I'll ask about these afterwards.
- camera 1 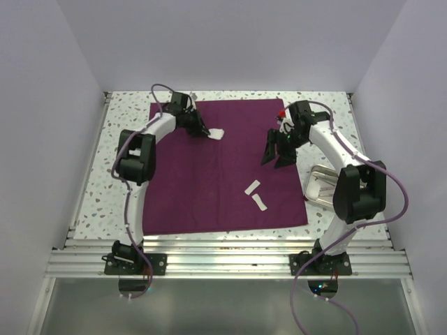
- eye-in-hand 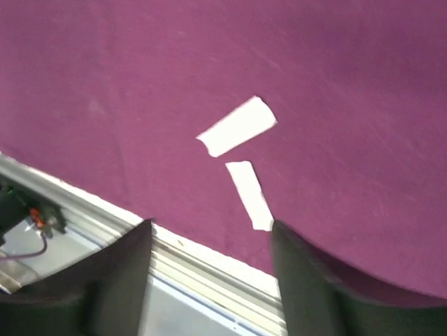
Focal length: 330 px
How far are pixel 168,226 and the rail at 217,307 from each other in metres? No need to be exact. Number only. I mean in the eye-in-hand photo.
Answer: 0.15
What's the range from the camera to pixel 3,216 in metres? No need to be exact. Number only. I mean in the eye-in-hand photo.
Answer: 0.52
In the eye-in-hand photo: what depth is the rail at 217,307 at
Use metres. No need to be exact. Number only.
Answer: 0.45
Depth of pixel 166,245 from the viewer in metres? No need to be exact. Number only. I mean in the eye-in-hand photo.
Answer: 0.43
